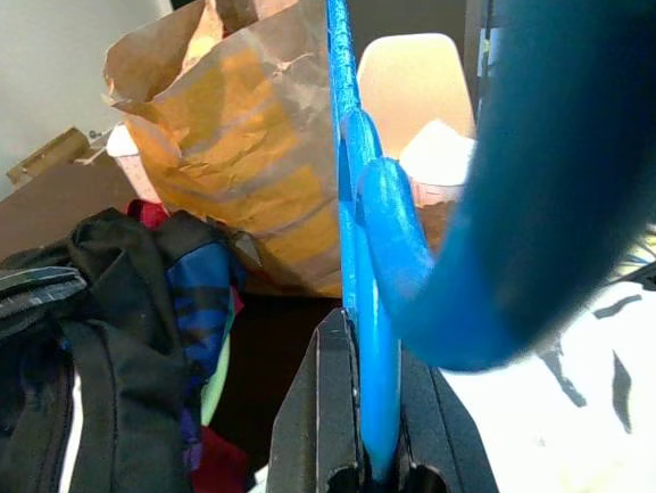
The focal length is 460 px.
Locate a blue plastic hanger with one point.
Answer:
[348, 202]

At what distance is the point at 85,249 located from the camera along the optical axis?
312 millimetres

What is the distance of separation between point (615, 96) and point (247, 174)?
1.031 feet

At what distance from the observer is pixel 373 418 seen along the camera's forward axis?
0.07 metres

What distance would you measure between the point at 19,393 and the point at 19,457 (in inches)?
1.34

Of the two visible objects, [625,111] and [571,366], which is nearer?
[625,111]

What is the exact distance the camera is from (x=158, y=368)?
0.880 ft

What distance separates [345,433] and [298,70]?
32.7 cm

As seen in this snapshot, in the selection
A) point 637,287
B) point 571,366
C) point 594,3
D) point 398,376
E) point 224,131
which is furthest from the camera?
point 224,131

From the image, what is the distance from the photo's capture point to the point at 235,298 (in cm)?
36.4

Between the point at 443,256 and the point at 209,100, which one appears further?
the point at 209,100

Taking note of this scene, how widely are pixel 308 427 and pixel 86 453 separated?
0.685 feet

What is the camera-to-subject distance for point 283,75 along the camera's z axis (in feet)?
1.10

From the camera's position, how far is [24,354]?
24.8 cm

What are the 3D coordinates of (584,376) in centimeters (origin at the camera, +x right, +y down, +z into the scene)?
(10.9, 5.5, 19.7)

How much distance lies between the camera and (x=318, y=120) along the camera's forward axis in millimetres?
370

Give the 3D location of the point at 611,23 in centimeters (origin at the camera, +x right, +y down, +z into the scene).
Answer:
(1.6, -1.3, 2.7)

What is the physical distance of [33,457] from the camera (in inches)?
8.70
